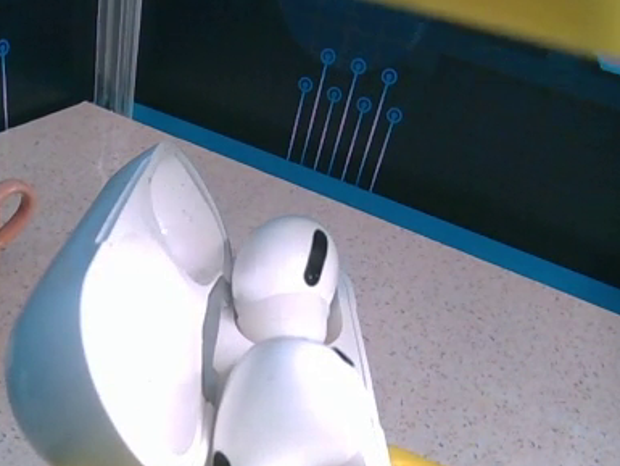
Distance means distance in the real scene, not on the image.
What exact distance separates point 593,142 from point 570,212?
7.6 cm

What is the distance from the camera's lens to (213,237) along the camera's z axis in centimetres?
8.7

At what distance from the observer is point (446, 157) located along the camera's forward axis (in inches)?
27.85

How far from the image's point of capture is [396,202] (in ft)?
2.461

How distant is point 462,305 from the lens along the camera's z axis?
1.910 feet

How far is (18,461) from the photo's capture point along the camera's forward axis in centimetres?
34.1

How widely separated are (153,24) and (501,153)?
44.5cm

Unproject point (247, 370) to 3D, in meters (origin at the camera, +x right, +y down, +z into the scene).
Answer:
(-0.006, 0.013, 0.061)

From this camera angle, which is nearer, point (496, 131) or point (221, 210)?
point (221, 210)

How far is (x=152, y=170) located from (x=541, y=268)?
2.234ft

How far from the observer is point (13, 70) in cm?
66.6

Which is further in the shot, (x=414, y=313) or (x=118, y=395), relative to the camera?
(x=414, y=313)

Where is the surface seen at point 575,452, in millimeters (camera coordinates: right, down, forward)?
(189, 157, 453)

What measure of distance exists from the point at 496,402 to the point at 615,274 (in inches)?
11.46

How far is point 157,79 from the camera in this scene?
80.9 centimetres

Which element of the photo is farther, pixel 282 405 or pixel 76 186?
pixel 76 186

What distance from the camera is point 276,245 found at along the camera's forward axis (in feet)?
0.257

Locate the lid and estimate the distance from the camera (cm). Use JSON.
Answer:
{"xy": [108, 336], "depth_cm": 5.0}
